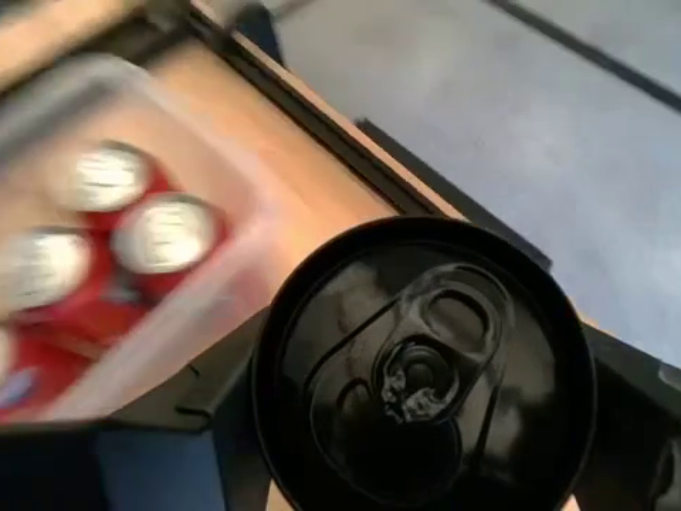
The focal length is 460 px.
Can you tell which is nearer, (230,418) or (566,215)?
(230,418)

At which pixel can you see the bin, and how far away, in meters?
[131, 256], 0.279 meters

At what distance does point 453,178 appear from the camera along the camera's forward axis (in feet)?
4.538

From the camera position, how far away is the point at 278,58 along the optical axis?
534mm

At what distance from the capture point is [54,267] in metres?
0.280

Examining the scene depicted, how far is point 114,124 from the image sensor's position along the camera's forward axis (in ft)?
1.608

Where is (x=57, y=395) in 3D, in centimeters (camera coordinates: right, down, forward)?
(-16.3, 8.1, 27.5)

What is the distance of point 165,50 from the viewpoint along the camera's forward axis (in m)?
0.525

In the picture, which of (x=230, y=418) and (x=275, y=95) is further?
(x=275, y=95)

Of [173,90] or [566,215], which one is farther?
[566,215]

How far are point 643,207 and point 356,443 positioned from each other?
4.890 ft

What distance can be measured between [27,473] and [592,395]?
0.069m

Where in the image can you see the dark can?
(422,374)

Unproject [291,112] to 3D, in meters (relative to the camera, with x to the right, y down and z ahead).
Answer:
(-0.047, -0.141, 0.458)

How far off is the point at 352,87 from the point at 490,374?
160.9 centimetres

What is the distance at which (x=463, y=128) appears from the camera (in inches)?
57.16

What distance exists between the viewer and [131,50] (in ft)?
1.695

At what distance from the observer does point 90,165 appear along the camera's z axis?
1.014 feet

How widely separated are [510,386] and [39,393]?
0.282 m
